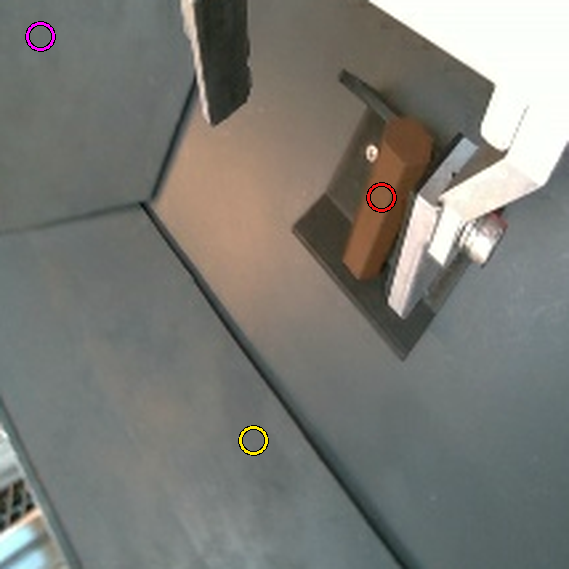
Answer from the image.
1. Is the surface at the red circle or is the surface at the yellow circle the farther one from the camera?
The surface at the yellow circle
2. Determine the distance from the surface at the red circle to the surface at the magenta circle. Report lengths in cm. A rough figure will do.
35 centimeters
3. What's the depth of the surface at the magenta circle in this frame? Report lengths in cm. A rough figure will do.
39 centimeters
